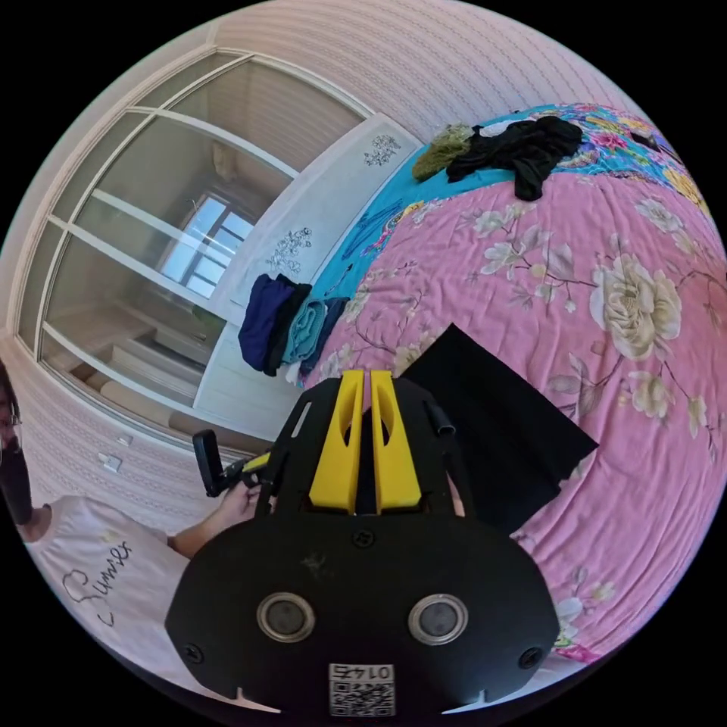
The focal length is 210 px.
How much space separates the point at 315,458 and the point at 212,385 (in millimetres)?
1539

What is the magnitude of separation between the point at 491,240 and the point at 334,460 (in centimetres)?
51.9

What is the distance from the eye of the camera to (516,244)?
0.314 m

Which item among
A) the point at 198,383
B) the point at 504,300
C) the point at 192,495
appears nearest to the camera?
the point at 504,300

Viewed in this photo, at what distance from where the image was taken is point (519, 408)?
22.3 cm

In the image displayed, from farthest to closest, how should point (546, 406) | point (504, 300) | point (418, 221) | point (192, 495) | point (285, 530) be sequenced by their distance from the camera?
point (192, 495), point (418, 221), point (504, 300), point (546, 406), point (285, 530)

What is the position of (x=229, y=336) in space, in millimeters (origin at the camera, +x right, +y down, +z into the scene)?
(-856, -214, 1174)

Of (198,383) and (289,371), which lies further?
(198,383)

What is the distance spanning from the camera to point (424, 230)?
1.892ft

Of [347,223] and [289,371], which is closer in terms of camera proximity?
[289,371]

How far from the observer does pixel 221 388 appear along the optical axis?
1.259m

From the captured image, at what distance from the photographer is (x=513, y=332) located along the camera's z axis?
0.278 metres

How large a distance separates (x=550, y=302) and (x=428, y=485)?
1.158 feet

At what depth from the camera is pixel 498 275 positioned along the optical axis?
0.328m

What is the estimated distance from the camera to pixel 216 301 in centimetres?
99.7

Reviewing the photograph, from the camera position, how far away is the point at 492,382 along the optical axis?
0.262 m

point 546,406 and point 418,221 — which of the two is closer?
point 546,406

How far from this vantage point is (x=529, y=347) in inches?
9.88

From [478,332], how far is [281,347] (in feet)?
2.003

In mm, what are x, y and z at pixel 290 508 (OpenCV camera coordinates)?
(-22, 42, 54)

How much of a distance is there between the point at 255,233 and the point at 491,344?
1279 millimetres

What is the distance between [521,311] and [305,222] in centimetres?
122.8

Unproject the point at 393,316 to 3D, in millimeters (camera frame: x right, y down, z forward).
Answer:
(70, -131, 507)
